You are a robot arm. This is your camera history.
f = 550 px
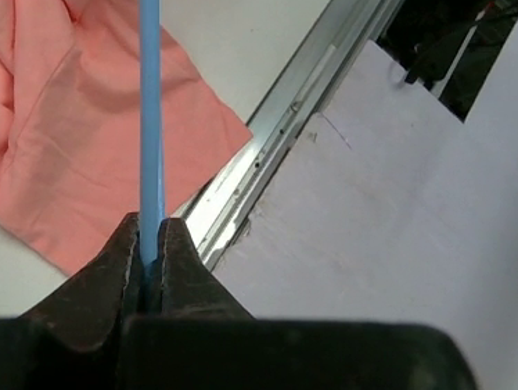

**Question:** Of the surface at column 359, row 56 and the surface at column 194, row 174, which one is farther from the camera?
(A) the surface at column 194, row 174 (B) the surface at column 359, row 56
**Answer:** B

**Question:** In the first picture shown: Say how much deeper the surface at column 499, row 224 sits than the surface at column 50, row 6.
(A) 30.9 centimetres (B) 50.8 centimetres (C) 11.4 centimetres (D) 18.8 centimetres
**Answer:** D

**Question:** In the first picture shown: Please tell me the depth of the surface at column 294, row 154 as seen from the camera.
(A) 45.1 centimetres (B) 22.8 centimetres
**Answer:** A

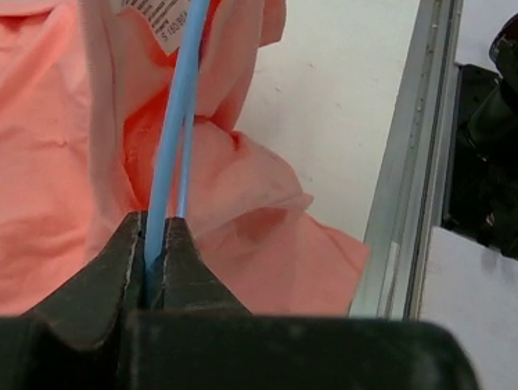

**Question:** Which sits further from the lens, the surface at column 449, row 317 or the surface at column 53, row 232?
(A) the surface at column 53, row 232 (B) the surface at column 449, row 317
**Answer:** B

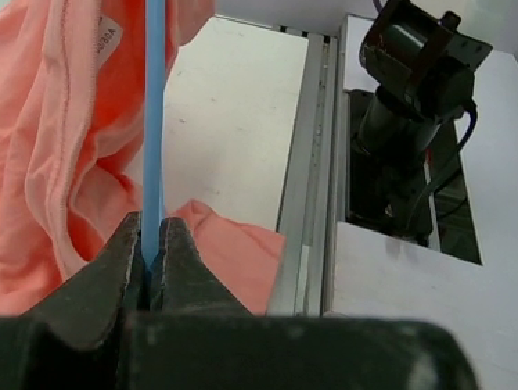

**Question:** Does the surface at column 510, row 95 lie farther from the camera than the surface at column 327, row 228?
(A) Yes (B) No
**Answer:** A

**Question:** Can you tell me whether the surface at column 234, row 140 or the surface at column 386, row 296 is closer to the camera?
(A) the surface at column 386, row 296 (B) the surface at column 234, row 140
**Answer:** A

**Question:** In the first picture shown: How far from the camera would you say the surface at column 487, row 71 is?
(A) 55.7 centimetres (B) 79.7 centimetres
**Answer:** A

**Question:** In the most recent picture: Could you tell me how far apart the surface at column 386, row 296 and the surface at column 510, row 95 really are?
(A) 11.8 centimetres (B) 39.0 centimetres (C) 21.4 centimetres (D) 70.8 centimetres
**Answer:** B

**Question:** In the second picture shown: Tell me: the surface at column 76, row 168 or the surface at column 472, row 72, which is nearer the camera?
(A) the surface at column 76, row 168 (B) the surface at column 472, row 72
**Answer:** A

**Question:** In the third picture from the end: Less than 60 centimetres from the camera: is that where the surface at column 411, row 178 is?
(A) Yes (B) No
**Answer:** A

